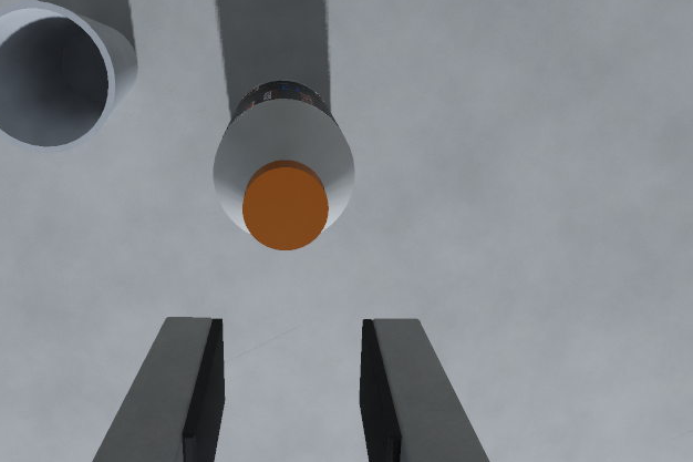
Question: Is it the spot at pixel 12,191 or the bottle that's closer to the gripper fingers?
Answer: the bottle

Question: Tell me how much farther the gripper must advance to line up with the spot at pixel 197,254.
Answer: 0.29 meters

Question: What's the along-axis gap between the gripper tips and the spot at pixel 458,221?
Answer: 0.29 meters

Question: I need to line up with the spot at pixel 458,221. How far sideways?
Answer: right: 0.10 meters

Question: how much left or right till im lined up with the spot at pixel 197,254
Answer: left: 0.06 meters

